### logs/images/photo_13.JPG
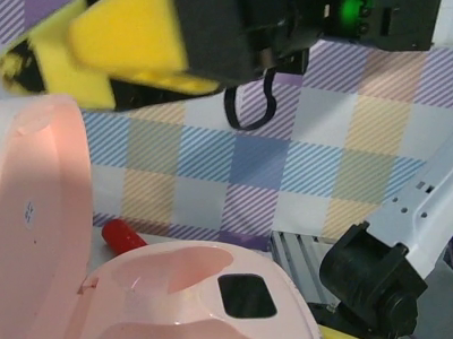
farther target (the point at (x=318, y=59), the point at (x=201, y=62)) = point at (x=318, y=59)
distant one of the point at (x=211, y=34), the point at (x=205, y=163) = point at (x=205, y=163)
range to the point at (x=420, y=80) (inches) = 28.2
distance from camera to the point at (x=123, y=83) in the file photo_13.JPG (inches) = 9.1
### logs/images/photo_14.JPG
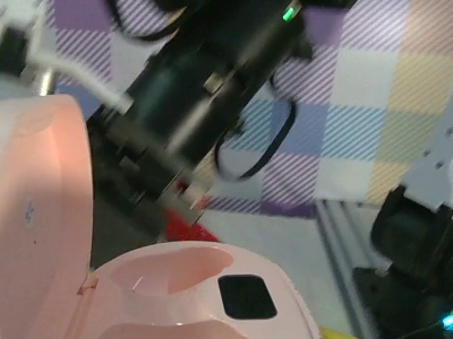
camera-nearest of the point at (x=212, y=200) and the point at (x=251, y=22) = point at (x=251, y=22)
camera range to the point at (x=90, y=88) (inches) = 8.2
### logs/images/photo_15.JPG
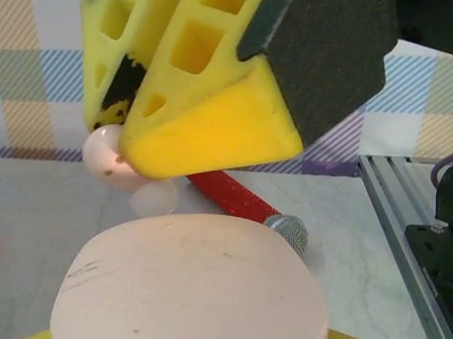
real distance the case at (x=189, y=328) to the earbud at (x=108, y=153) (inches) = 2.1
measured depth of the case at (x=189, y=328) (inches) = 2.2
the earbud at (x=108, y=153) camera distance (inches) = 3.9
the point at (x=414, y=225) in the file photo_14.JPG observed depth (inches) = 16.1
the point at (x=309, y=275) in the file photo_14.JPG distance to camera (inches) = 22.0
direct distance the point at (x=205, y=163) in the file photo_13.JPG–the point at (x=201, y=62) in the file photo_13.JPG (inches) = 23.0
